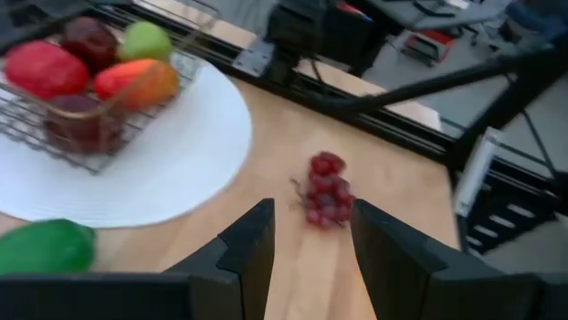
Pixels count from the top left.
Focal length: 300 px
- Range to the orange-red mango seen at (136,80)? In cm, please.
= 32.6
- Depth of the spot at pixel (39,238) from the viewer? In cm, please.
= 24.1
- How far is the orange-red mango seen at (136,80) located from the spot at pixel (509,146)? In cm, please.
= 283.9
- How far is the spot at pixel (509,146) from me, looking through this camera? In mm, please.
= 2361
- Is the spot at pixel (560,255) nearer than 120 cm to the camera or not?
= no
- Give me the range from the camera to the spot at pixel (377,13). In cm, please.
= 87.6
